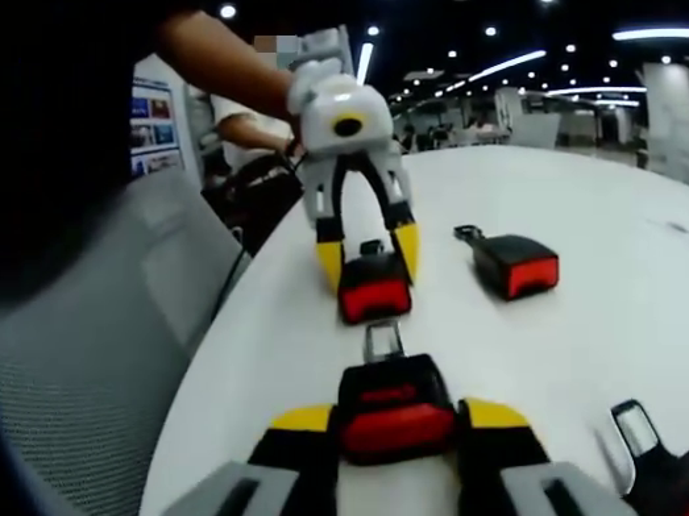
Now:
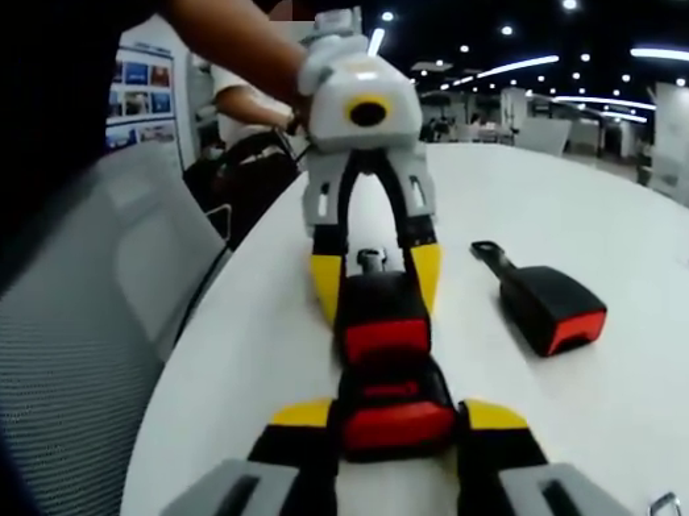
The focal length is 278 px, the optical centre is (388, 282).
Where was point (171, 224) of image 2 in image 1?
[197, 235]
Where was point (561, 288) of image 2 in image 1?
[518, 245]
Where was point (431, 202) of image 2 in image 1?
[407, 190]
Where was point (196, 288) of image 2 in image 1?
[222, 288]
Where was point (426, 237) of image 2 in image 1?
[405, 219]
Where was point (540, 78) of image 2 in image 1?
[531, 74]
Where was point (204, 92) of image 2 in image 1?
[205, 121]
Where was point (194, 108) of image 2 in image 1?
[196, 137]
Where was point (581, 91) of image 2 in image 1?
[572, 82]
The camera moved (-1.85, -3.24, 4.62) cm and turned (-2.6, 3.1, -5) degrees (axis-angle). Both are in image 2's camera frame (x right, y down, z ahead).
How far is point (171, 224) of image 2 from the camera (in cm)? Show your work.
Match in image 1: (197, 235)
Lens distortion: too large to triangulate
Depth by eye ≈ 23.5 cm
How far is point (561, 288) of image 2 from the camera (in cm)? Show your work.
Match in image 1: (518, 245)
Lens distortion: too large to triangulate
Depth by eye ≈ 15.2 cm
